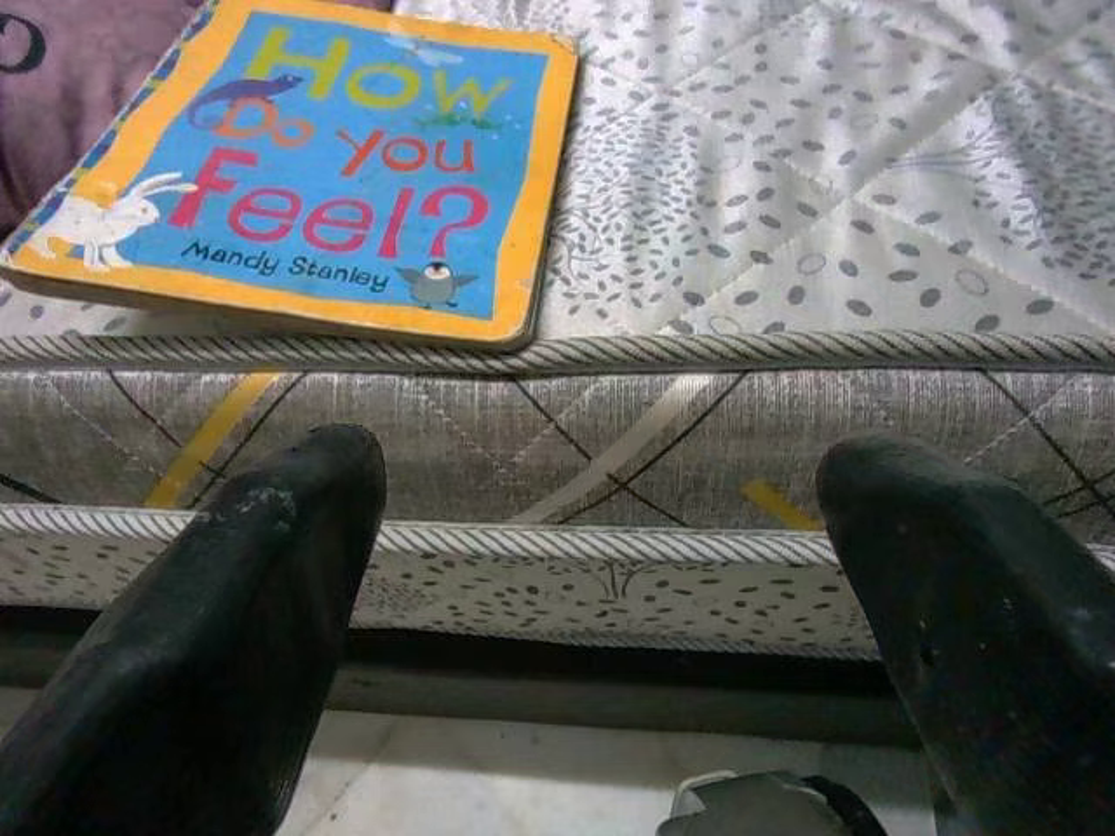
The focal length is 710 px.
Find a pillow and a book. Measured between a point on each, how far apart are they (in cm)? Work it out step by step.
Pillow: pixel (75, 56), depth ~ 28.0 cm
Book: pixel (326, 166), depth ~ 26.1 cm
Gap in the image plane ~ 11.7 cm
Depth gap = 28.0 - 26.1 = 1.9 cm
Distance = sqrt(gap in the image plane**2 + depth gap**2) = sqrt(11.7**2 + 1.9**2) = 11.9 cm
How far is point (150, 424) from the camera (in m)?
0.246
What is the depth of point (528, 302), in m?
0.231
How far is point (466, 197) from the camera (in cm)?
25.8
